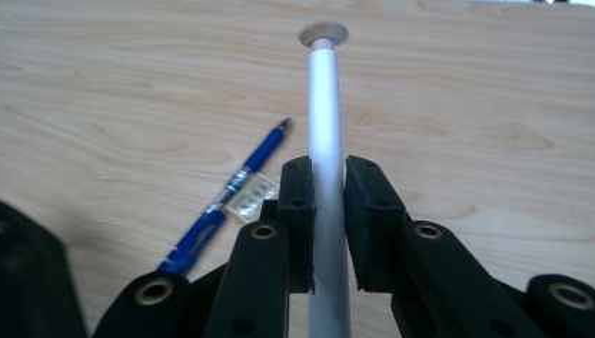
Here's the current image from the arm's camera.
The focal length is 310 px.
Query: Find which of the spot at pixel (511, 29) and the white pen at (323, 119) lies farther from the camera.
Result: The spot at pixel (511, 29).
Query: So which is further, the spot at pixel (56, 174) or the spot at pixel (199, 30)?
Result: The spot at pixel (199, 30).
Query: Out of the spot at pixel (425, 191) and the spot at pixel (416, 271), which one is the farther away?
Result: The spot at pixel (425, 191).
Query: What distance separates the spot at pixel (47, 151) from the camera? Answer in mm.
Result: Approximately 261 mm.
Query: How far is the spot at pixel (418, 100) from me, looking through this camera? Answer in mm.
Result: Approximately 244 mm.
